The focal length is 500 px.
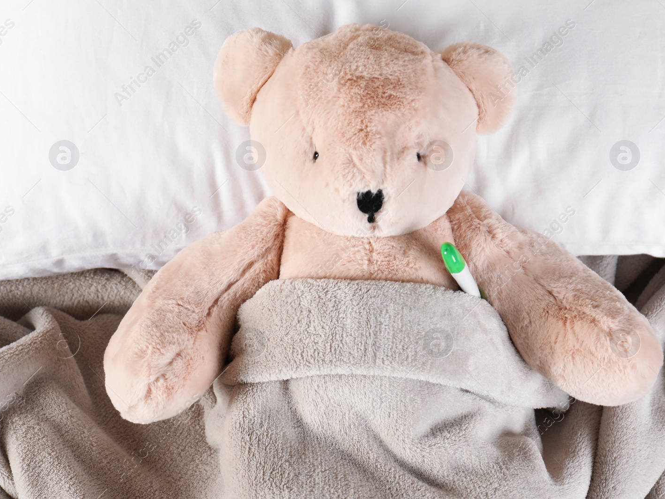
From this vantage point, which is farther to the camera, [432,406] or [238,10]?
[238,10]

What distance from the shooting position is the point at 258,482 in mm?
568

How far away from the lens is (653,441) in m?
0.67

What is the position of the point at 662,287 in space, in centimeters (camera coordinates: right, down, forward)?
(53, 6, 80)

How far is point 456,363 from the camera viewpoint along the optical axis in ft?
1.92

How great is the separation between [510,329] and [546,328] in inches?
2.0

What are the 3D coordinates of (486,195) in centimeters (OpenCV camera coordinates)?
(24, -9, 79)

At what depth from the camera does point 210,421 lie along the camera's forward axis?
2.36 ft

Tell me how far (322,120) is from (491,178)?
1.12 ft

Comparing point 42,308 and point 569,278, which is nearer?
point 569,278

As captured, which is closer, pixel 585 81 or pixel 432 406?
pixel 432 406

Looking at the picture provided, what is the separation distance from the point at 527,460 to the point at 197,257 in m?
0.49

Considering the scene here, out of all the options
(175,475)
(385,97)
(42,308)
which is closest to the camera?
(385,97)

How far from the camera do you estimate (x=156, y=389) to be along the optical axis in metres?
0.59

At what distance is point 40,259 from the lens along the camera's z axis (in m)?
0.81

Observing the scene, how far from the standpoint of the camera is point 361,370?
58 centimetres

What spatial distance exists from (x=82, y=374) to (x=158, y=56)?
20.4 inches

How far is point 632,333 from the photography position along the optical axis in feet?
1.90

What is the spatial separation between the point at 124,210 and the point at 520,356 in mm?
619

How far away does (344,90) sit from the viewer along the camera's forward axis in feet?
1.86

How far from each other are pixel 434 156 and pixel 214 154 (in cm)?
36

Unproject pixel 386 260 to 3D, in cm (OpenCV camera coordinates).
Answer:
(7, 1, 63)

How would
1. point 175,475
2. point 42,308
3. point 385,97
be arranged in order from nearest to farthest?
point 385,97, point 175,475, point 42,308
